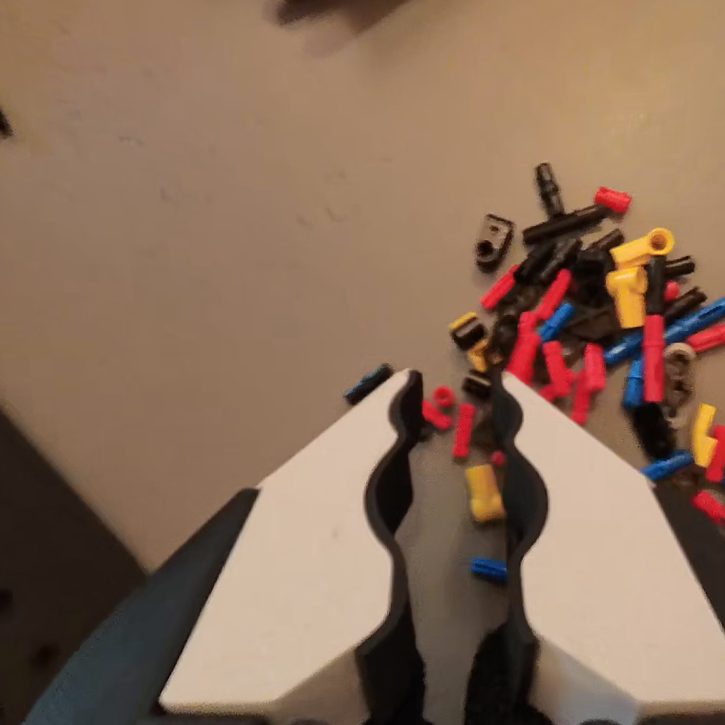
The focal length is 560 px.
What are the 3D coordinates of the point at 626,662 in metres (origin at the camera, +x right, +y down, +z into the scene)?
(0.031, 0.036, 0.058)

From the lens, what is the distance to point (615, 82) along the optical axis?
16.8 centimetres

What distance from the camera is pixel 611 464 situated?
0.092 m

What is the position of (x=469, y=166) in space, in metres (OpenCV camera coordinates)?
(0.035, -0.058, 0.178)

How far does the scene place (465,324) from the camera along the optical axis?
161 millimetres

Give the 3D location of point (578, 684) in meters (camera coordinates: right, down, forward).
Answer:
(0.025, 0.038, 0.058)

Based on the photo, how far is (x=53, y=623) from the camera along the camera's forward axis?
172mm

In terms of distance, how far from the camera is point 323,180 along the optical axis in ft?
0.630

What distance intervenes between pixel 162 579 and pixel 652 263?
0.453ft

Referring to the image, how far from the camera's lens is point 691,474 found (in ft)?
0.451

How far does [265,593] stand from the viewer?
0.251 ft

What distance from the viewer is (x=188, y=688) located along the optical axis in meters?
0.065

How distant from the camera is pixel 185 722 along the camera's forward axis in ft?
0.202
